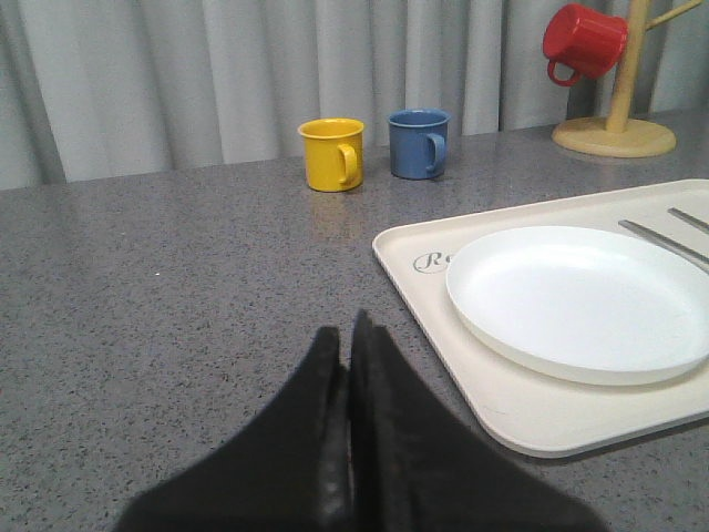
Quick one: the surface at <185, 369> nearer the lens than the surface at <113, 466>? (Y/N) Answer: N
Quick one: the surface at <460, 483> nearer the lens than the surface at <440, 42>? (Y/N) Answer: Y
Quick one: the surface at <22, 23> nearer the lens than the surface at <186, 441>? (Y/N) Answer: N
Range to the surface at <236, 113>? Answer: 715 mm
